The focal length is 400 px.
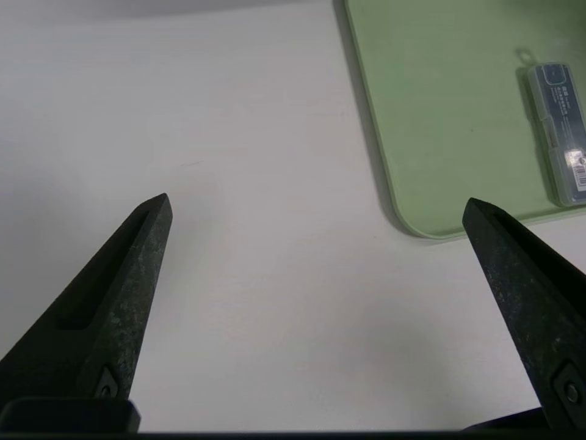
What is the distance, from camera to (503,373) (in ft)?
1.00

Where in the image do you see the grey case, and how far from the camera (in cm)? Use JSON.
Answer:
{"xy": [566, 134], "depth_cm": 33.1}

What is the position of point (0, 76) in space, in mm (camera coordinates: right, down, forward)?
(-226, -111, 298)

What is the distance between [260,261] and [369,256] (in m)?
0.09

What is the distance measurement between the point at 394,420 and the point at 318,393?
0.197ft

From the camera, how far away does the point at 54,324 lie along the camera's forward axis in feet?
0.24

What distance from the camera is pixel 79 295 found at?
0.08 meters

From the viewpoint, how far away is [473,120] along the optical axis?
33.9cm

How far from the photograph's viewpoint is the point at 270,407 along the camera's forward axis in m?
0.28

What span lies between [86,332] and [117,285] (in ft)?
0.04

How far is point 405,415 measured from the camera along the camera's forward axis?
29.2 cm

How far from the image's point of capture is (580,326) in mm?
77

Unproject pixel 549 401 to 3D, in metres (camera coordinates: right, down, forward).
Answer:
(0.056, 0.040, 0.086)

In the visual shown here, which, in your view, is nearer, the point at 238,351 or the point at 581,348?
the point at 581,348

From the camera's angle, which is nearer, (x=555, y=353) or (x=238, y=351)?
(x=555, y=353)

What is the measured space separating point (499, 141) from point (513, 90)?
52 mm

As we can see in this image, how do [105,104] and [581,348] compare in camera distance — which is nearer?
[581,348]

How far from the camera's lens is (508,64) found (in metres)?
0.35
